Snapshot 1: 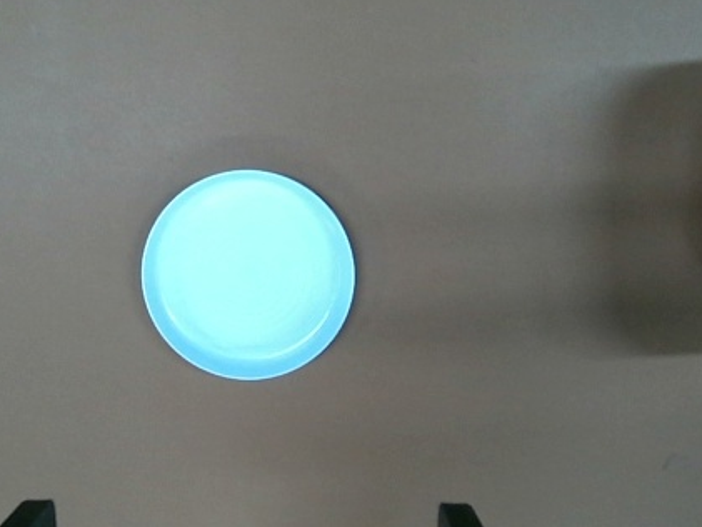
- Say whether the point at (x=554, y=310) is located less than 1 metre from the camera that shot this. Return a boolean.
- true
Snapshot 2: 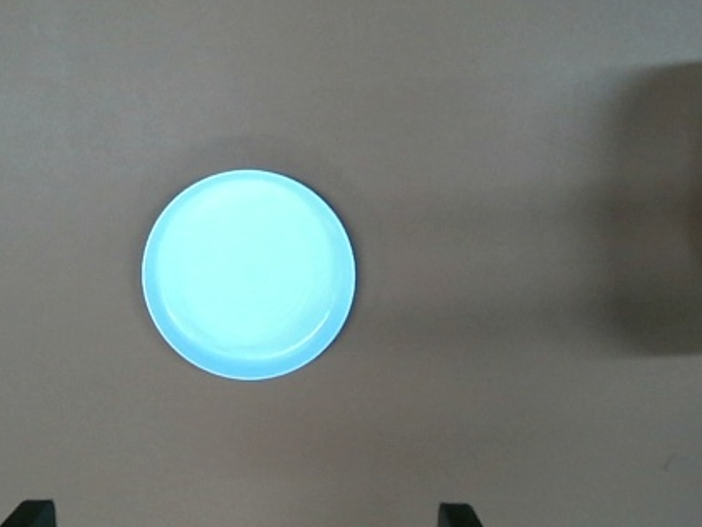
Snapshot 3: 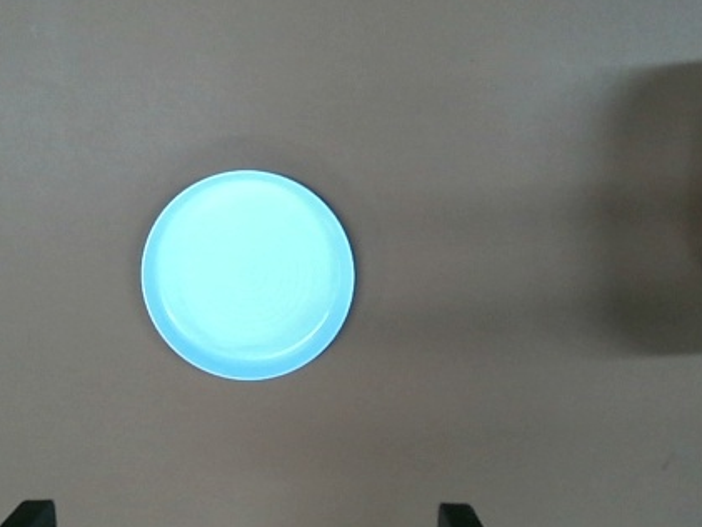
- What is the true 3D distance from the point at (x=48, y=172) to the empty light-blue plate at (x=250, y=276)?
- around 0.198 metres
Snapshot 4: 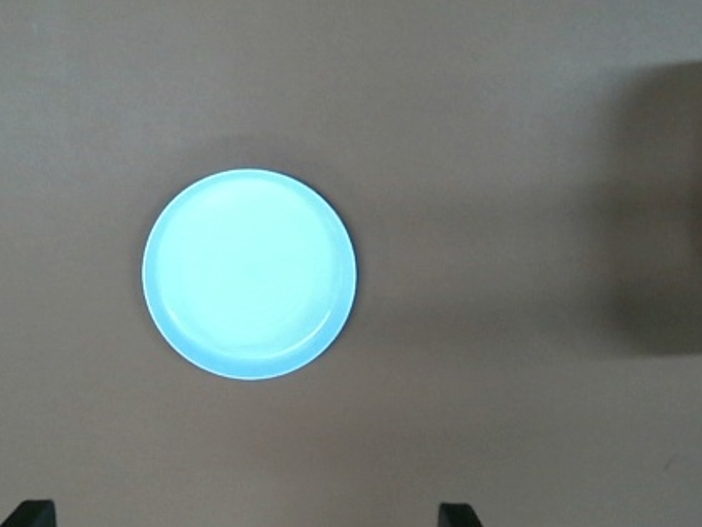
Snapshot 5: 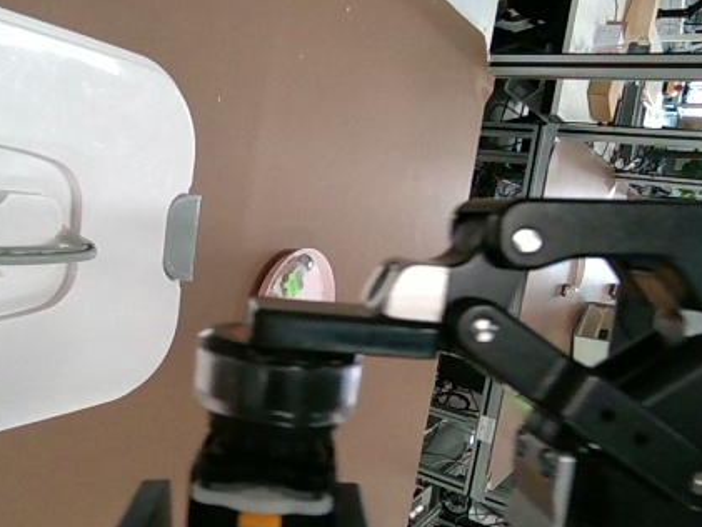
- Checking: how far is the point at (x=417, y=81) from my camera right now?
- around 1.121 metres
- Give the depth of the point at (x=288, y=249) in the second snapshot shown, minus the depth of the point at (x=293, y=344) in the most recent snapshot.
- 0.442 metres
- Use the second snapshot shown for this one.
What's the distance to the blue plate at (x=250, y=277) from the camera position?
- around 0.573 metres
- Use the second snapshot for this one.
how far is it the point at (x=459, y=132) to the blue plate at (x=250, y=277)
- around 0.220 metres
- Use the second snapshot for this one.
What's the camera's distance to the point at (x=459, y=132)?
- around 0.572 metres
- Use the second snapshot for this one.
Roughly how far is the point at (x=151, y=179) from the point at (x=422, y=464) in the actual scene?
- around 0.367 metres
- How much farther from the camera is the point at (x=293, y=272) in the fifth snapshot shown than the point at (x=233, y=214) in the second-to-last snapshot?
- 0.298 metres
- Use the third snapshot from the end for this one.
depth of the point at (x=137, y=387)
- around 0.584 metres
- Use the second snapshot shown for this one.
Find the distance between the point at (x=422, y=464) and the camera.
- around 0.620 metres
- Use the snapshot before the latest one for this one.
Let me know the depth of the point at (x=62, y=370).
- around 0.573 metres
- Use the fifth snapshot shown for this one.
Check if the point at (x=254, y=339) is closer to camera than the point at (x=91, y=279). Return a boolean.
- true
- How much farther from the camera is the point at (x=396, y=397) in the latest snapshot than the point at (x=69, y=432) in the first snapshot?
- 0.718 metres
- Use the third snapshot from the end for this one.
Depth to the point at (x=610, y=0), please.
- around 0.565 metres
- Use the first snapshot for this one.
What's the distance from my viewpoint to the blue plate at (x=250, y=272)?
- around 0.573 metres
